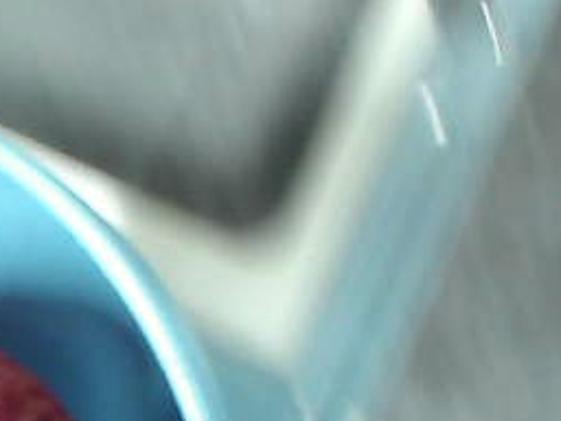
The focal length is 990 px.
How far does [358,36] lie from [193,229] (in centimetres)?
6.7

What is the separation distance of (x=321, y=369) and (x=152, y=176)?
7.2 centimetres

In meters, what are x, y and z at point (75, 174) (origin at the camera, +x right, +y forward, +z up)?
(-0.059, 0.282, 0.010)

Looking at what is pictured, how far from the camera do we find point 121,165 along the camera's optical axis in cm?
27.8

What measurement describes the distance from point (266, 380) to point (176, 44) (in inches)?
3.84

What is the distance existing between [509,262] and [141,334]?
5.13 inches

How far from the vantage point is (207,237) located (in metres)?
0.267

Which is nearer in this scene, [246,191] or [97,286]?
[97,286]

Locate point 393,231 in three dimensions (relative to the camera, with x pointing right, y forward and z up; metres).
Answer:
(0.029, 0.252, -0.005)

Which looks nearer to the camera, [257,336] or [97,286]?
[97,286]

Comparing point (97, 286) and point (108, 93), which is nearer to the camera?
point (97, 286)

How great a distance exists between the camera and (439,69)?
0.256 m

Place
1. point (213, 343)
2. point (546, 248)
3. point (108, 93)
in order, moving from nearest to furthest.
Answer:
point (546, 248), point (213, 343), point (108, 93)

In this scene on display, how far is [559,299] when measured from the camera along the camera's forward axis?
23.8 centimetres

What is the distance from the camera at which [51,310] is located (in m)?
0.141

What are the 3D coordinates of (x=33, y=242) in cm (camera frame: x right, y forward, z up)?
(-3.5, 13.8, -0.4)

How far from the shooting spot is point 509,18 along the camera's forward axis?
0.253 metres

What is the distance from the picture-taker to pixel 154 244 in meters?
0.271

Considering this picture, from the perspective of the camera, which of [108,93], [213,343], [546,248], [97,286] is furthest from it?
[108,93]

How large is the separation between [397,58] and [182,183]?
6.6 centimetres

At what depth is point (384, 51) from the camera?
10.27 inches

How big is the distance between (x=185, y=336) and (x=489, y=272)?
0.513 feet

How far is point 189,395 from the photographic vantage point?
9.7cm
